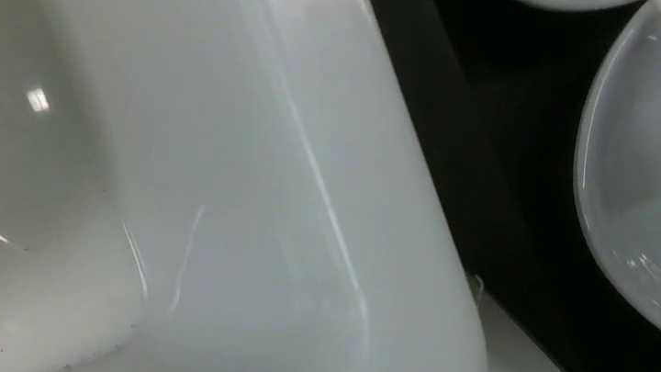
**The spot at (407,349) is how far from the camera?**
5.0 in.

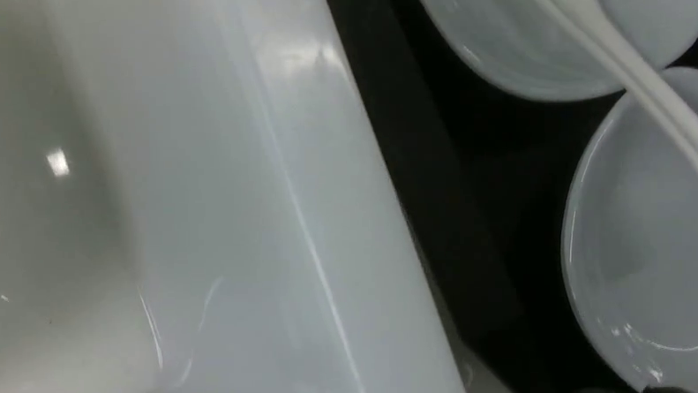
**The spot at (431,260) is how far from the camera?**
10.6 in.

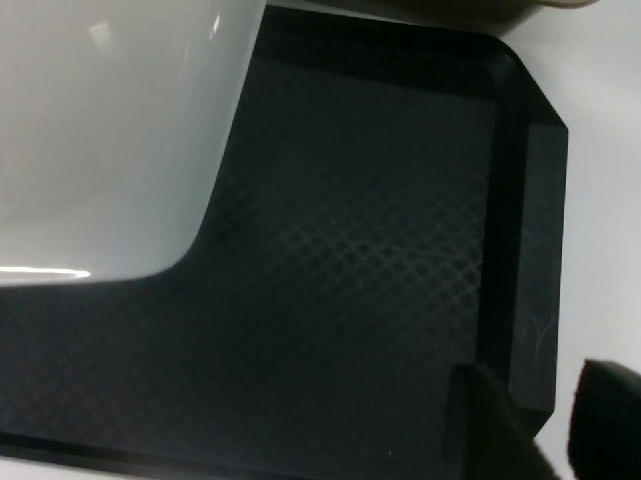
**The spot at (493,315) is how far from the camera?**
14.3 in.

